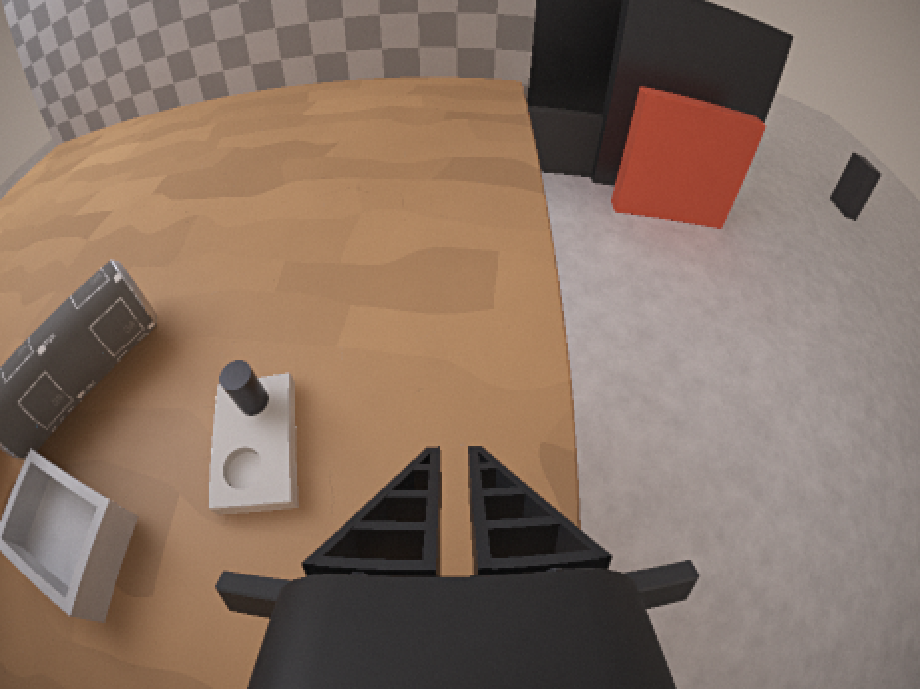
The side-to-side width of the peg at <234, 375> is 1.6 cm.
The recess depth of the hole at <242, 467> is 0.5 cm.
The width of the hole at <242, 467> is 2.0 cm.
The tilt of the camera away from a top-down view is 37°.
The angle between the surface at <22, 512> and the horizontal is 88°.
